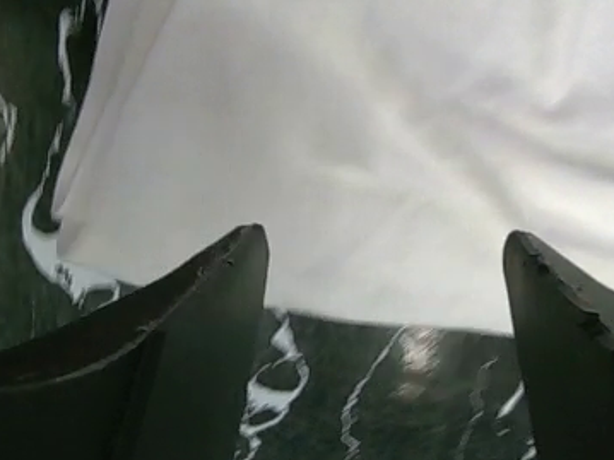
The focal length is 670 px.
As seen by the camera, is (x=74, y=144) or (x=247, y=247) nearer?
(x=247, y=247)

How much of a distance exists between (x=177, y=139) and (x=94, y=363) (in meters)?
0.129

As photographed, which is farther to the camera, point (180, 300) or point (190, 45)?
point (190, 45)

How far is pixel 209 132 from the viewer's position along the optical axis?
20.3 centimetres

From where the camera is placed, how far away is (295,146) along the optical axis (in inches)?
8.34

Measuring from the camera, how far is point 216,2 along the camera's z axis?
0.631 ft

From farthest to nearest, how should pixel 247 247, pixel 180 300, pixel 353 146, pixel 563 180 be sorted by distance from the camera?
1. pixel 563 180
2. pixel 353 146
3. pixel 247 247
4. pixel 180 300

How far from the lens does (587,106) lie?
23.8 cm

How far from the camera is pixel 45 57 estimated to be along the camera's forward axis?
184mm

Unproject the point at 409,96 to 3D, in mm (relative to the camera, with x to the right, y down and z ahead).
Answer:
(34, -45, 218)

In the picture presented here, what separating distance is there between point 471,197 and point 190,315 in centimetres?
15.8

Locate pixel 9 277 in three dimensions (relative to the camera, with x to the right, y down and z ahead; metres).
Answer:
(-0.081, 0.013, 0.198)

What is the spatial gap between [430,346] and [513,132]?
8.5 centimetres

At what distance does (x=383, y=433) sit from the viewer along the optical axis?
0.254m

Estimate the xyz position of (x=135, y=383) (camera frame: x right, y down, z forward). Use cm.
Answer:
(-1.9, 1.7, 8.1)

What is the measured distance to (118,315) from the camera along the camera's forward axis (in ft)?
0.324

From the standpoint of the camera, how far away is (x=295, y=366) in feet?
0.769

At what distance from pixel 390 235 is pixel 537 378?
0.114 m

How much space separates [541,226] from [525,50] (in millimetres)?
68

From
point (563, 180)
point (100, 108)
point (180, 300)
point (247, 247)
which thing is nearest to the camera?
point (180, 300)

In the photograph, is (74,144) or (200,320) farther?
(74,144)

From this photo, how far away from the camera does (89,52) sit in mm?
186

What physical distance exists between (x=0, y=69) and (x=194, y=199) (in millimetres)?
62
